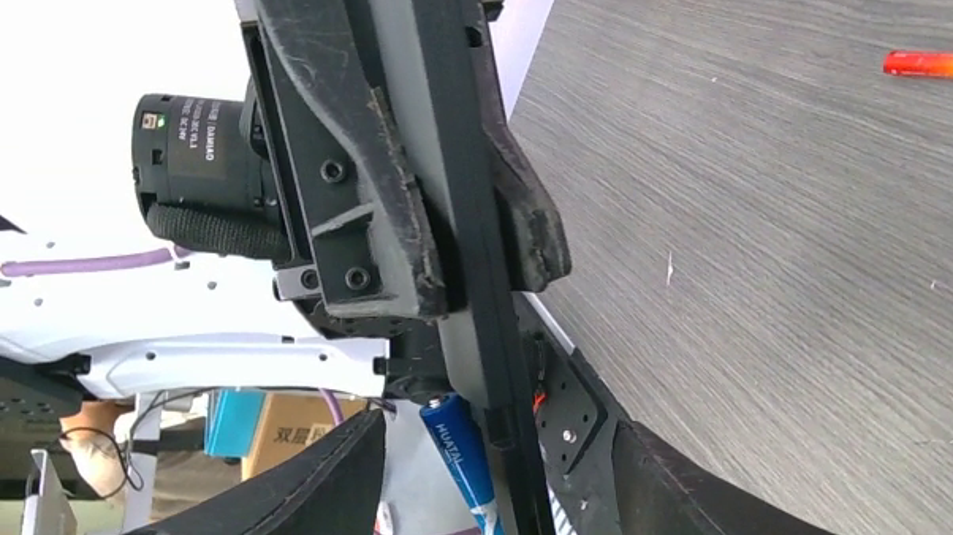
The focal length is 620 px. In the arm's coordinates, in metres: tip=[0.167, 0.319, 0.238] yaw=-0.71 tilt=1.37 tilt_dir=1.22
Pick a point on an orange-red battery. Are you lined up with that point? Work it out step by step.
Orange-red battery: at (934, 65)
Going straight down, the gripper lands at: (497, 425)
Error right in the image ~ 0.028 m
Error up in the image ~ 0.177 m
Image right, in the arm's axes = (cos(yaw), sin(yaw)) = (cos(-0.71), sin(-0.71)) = (0.758, -0.652)
Image up, in the arm's axes = (-sin(yaw), cos(yaw)) = (0.652, 0.758)
Move = error right * image right + error up * image up = 0.028 * (0.758, -0.652) + 0.177 * (0.652, 0.758) = (0.137, 0.116) m
Target = tip + move = (0.167, 0.319) + (0.137, 0.116) = (0.304, 0.435) m
Length of the move = sqrt(0.137**2 + 0.116**2) = 0.180 m
Lined up (within 0.02 m)? 0.180 >= 0.02, so no
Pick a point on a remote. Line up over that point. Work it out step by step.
Remote: at (475, 288)
Going straight down, the gripper lands at: (497, 425)
Error right in the image ~ 0.038 m (as if seen from straight overhead; perspective puts the point's pixel left of the landing spot)
Error up in the image ~ 0.018 m
Image right, in the arm's axes = (cos(yaw), sin(yaw)) = (cos(-0.71), sin(-0.71)) = (0.758, -0.652)
Image up, in the arm's axes = (-sin(yaw), cos(yaw)) = (0.652, 0.758)
Move = error right * image right + error up * image up = 0.038 * (0.758, -0.652) + 0.018 * (0.652, 0.758) = (0.041, -0.011) m
Target = tip + move = (0.167, 0.319) + (0.041, -0.011) = (0.208, 0.308) m
Length of the move = sqrt(0.041**2 + (-0.011)**2) = 0.042 m
Lined up before moving (within 0.02 m)? 0.042 >= 0.02, so no
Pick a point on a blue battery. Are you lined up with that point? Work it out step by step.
Blue battery: at (472, 481)
Going straight down, the gripper lands at: (497, 425)
Error right in the image ~ 0.001 m
Error up in the image ~ -0.014 m
Image right, in the arm's axes = (cos(yaw), sin(yaw)) = (cos(-0.71), sin(-0.71)) = (0.758, -0.652)
Image up, in the arm's axes = (-sin(yaw), cos(yaw)) = (0.652, 0.758)
Move = error right * image right + error up * image up = 0.001 * (0.758, -0.652) + (-0.014) * (0.652, 0.758) = (-0.008, -0.011) m
Target = tip + move = (0.167, 0.319) + (-0.008, -0.011) = (0.159, 0.308) m
Length of the move = sqrt((-0.008)**2 + (-0.011)**2) = 0.014 m
Lined up (within 0.02 m)? 0.014 < 0.02, so yes
